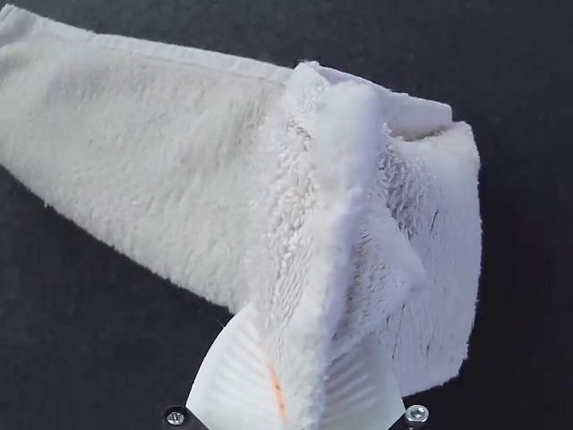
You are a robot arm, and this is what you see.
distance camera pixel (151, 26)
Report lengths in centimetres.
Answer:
25.4
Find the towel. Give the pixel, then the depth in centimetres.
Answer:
(180, 161), 22.4 cm
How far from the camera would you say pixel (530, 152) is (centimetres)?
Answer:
18.2
